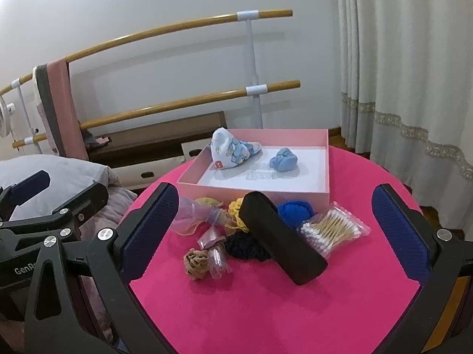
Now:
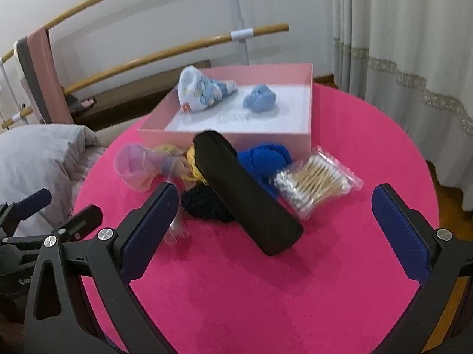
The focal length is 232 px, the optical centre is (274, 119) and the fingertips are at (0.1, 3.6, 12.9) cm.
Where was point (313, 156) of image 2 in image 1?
[330, 210]
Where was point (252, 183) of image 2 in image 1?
[286, 229]
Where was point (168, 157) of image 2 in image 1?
[212, 209]
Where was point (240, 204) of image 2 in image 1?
[276, 244]
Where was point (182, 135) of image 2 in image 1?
[219, 190]
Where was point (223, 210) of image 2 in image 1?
[261, 251]
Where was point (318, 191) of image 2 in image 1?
[336, 236]
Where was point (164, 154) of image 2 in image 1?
[208, 206]
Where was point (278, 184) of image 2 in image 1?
[305, 232]
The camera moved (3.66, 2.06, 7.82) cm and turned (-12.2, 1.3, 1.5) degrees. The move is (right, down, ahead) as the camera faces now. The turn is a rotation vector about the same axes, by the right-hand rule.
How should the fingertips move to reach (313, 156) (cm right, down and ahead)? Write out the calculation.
Same point in image 1: (330, 210)
Lens distortion: too large to triangulate
Depth by eye ≈ 29.8 cm
Right of the camera = (x − centre x) × depth / focal length = (313 − 274) × 29.8 / 232 = 5.0 cm
Down from the camera = (y − centre y) × depth / focal length = (156 − 119) × 29.8 / 232 = 4.8 cm
Offset = (right, down, depth) − fingertips = (5.0, 4.8, 29.8) − (0.1, 3.6, 12.9) = (4.9, 1.2, 16.9) cm
Would closing now pinch that exact spot? no
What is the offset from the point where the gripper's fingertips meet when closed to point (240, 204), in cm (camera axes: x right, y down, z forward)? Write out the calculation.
Same point in image 1: (276, 244)
Lens distortion: too large to triangulate
Depth by eye ≈ 19.2 cm
Right of the camera ≈ -3.0 cm
Down from the camera ≈ 7.5 cm
Offset = (right, down, depth) − fingertips = (-3.0, 7.5, 19.2) − (0.1, 3.6, 12.9) = (-3.1, 3.9, 6.3) cm
Would closing now pinch that exact spot? no
